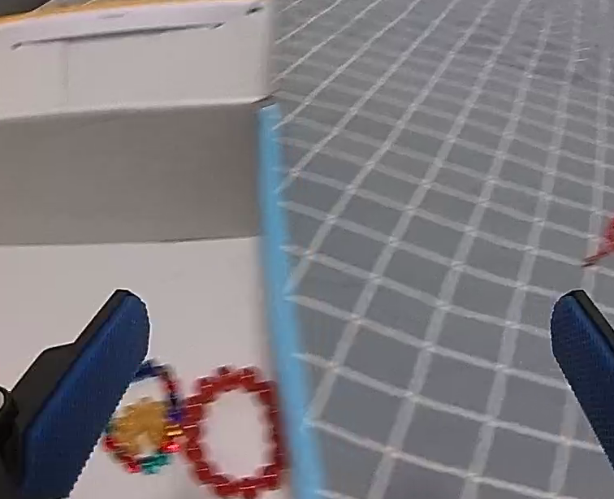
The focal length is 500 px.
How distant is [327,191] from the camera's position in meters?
0.40

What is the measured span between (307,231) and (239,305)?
81 millimetres

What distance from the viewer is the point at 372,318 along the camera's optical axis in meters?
0.33

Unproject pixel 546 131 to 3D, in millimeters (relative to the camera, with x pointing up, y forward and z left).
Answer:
(116, 465, -247)

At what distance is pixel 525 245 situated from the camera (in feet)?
1.19

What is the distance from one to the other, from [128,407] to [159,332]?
0.189 ft

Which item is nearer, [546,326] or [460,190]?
[546,326]

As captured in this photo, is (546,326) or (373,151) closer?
(546,326)

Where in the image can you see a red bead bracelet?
[196,435]

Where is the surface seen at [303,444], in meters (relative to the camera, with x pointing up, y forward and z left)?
(-0.068, 0.165, 0.002)

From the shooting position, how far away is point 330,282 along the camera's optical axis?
0.34m

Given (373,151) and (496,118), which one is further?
(496,118)

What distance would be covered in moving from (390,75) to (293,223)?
25.4 cm

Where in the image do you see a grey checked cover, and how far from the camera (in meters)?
(505, 85), 0.522 meters

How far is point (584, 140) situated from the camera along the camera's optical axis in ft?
1.50

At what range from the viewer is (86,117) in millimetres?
272

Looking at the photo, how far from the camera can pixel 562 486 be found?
244mm

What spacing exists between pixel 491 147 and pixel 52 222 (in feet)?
1.27

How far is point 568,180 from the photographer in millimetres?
415
